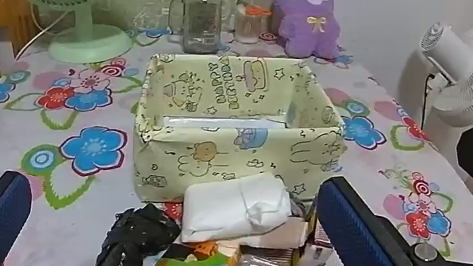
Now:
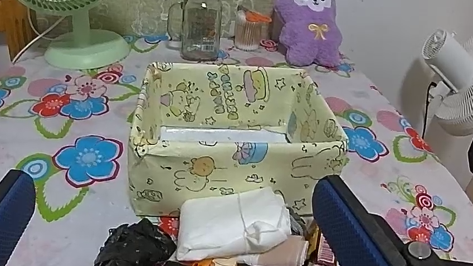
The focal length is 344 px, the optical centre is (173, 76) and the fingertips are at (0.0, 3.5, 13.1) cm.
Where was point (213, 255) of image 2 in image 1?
[216, 237]
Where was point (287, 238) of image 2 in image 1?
[288, 220]
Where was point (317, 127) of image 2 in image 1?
[315, 114]
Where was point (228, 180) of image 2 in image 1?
[230, 165]
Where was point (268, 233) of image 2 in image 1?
[269, 213]
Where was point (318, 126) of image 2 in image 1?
[316, 114]
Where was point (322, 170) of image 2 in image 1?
[320, 155]
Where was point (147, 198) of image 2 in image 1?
[152, 183]
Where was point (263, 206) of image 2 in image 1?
[263, 190]
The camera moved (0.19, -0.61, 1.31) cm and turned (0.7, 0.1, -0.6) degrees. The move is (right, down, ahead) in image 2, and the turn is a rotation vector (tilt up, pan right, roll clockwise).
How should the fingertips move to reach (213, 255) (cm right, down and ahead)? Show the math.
Same point in image 1: (216, 237)
Lens distortion: too large to triangulate
Depth ≈ 23.9 cm
Right of the camera ≈ 3.1 cm
Down from the camera ≈ 13.9 cm
Offset = (right, down, depth) - fingertips = (3.1, 13.9, 23.9) - (0.0, 3.5, 13.1) = (3.1, 10.4, 10.8) cm
Between the fingers? no
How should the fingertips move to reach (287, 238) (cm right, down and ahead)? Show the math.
Same point in image 1: (288, 220)
Lens distortion: too large to triangulate
Depth ≈ 23.3 cm
Right of the camera ≈ 8.8 cm
Down from the camera ≈ 12.5 cm
Offset = (right, down, depth) - fingertips = (8.8, 12.5, 23.3) - (0.0, 3.5, 13.1) = (8.8, 9.0, 10.2) cm
Between the fingers? no
